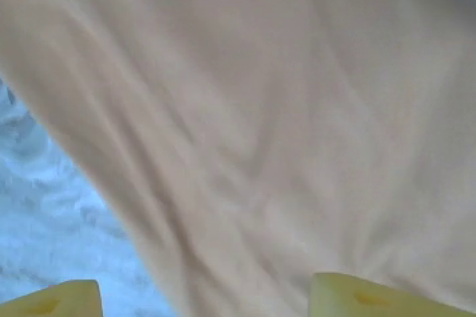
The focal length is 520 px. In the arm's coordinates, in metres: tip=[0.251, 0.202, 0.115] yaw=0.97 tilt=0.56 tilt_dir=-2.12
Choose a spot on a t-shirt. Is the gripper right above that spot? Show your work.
T-shirt: pixel (278, 50)
Where the gripper would land: (368, 88)
Error right in the image ≈ -0.032 m
Error up in the image ≈ 0.008 m
Image right, in the arm's axes = (cos(yaw), sin(yaw)) = (cos(0.97), sin(0.97)) = (0.565, 0.825)
Image up, in the arm's axes = (-sin(yaw), cos(yaw)) = (-0.825, 0.565)
Move = error right · image right + error up · image up = -0.032 · (0.565, 0.825) + 0.008 · (-0.825, 0.565) = (-0.025, -0.022) m
Goal = tip + move = (0.251, 0.202) + (-0.025, -0.022) = (0.226, 0.180) m
Distance to move = √((-0.025)² + (-0.022)²) = 0.033 m
Lined up (within 0.02 m)? 0.033 ≥ 0.02, so no
